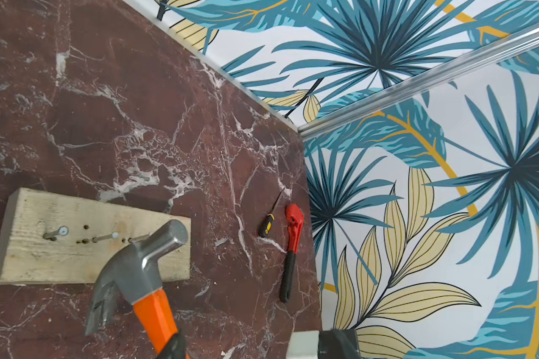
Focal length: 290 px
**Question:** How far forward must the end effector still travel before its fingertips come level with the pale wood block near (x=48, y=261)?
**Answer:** Roughly 14.6 centimetres ahead of the tips.

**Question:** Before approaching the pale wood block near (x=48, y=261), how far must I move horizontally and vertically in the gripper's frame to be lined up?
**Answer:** It's 19.6 centimetres to the left and 9.8 centimetres down.

